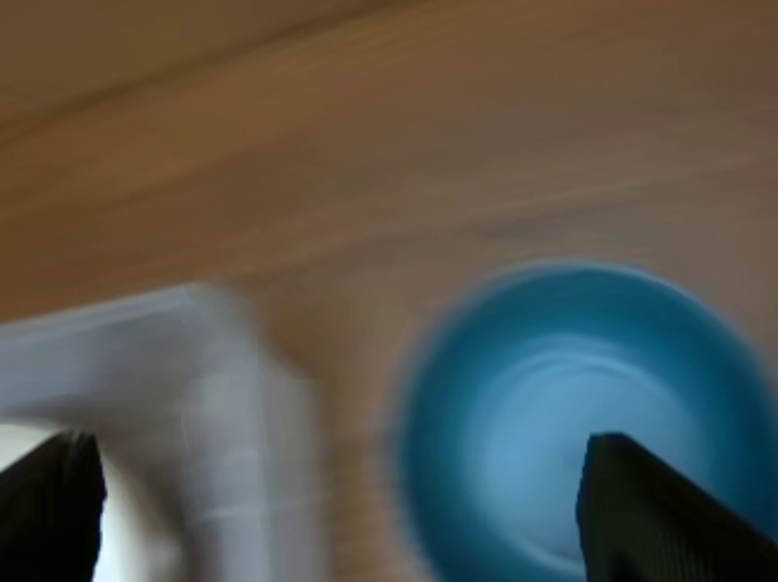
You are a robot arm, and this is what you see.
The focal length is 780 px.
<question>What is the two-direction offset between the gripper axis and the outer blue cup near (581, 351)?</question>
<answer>Right: 0.130 m, down: 0.171 m.</answer>
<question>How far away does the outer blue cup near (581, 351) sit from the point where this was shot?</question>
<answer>0.403 m.</answer>
